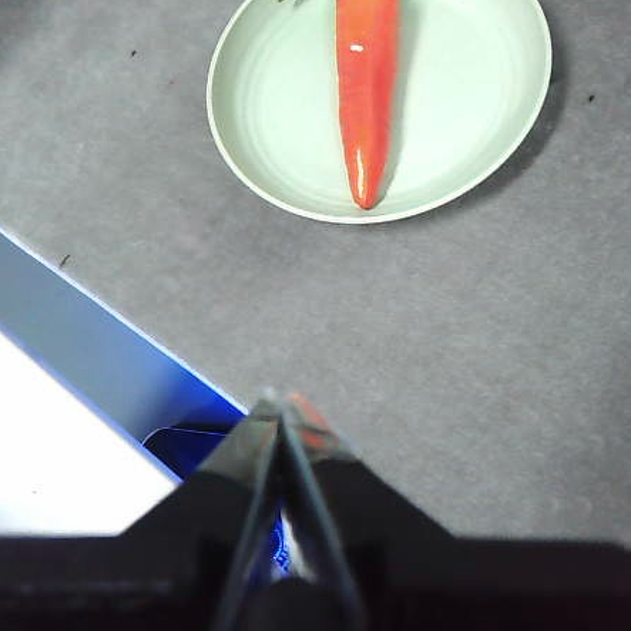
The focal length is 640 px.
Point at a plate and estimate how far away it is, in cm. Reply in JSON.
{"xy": [462, 89], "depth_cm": 38.0}
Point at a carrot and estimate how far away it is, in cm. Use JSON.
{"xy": [365, 83], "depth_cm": 36.3}
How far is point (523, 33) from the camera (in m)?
0.369
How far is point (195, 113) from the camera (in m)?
0.427
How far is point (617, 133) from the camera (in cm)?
35.2
